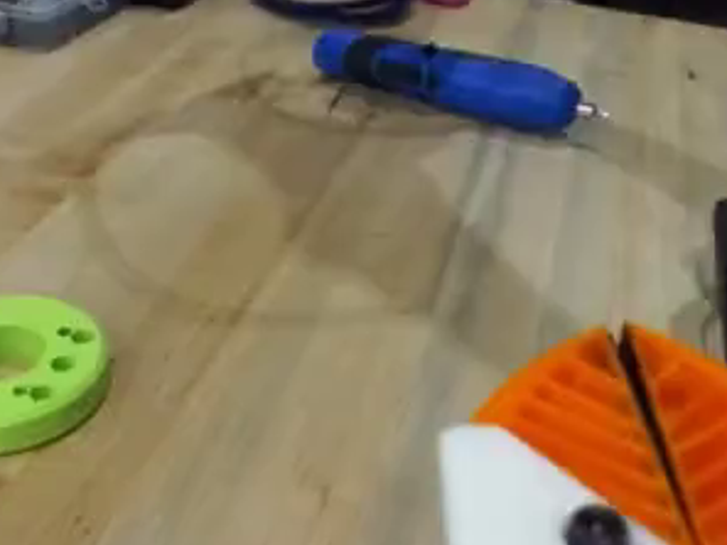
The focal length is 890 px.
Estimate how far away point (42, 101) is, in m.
0.62
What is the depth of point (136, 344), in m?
0.42
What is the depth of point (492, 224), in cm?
54.7
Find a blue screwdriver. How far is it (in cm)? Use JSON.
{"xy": [448, 82], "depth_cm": 64.4}
